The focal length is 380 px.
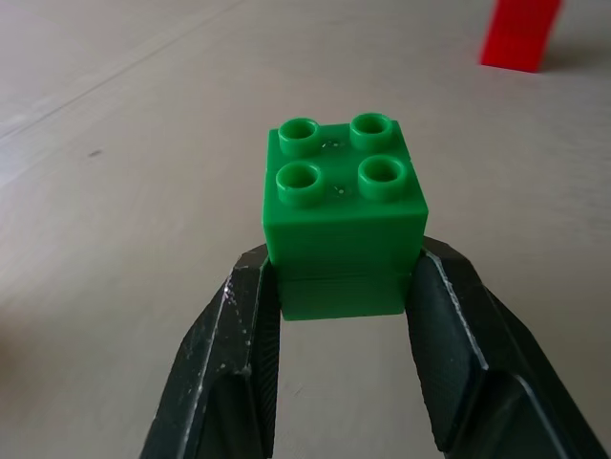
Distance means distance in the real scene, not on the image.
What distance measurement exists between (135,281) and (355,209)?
93 millimetres

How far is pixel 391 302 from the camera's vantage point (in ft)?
0.299

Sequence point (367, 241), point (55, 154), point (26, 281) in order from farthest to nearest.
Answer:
point (55, 154) → point (26, 281) → point (367, 241)

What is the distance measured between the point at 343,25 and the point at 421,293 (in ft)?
0.817

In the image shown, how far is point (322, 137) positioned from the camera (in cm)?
8.8

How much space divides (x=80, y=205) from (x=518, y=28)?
233mm

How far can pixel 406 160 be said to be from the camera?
0.264 ft

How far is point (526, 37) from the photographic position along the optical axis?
0.198 m

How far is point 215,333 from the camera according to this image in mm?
63

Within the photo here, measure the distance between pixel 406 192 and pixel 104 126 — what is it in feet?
0.617

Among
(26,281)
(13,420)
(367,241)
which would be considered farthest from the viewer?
(26,281)

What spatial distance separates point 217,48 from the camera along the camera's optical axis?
0.259 metres

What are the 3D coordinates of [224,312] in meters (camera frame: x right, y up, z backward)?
(-0.014, -0.014, -0.066)

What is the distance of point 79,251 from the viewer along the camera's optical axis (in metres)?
0.144

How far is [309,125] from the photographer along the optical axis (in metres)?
0.087

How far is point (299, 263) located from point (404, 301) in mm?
29

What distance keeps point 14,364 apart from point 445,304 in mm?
126

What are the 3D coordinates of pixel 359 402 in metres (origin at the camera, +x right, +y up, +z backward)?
(0.012, -0.038, -0.083)

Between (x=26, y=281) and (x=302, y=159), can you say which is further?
(x=26, y=281)

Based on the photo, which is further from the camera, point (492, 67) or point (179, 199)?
point (492, 67)

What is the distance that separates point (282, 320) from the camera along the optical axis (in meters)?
0.093

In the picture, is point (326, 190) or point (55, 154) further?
point (55, 154)

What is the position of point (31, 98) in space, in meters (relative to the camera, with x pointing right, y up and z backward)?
(-0.172, 0.082, -0.234)
